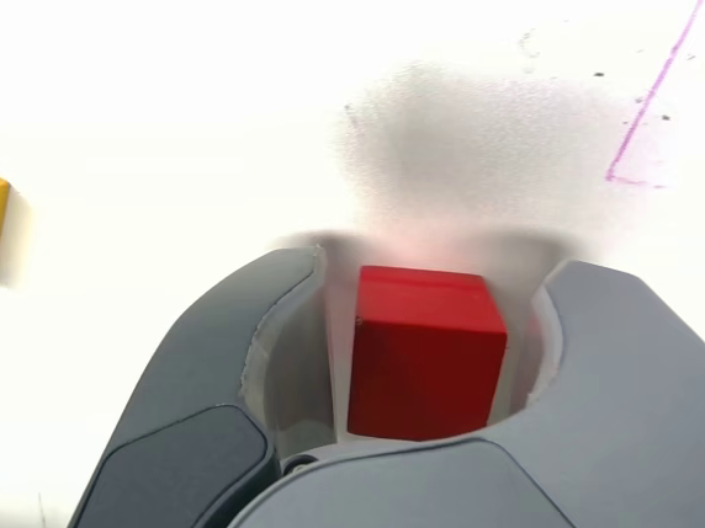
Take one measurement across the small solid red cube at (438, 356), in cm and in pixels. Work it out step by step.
Actual size ≈ 3.9 cm
Edges: (354, 349), (500, 362)
Size in the image = √((500 - 354)² + (362 - 349)²) = 147 px
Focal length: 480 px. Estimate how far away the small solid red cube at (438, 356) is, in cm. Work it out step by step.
Depth = focal length · actual size / size in the image = 480 · 3.9 / 147 = 12.7 cm
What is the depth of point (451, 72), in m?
0.14
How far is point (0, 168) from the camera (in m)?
0.17
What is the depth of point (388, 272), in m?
0.16
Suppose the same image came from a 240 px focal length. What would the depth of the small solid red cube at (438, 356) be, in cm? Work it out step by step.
Depth = focal length · actual size / size in the image = 240 · 3.9 / 147 = 6.4 cm
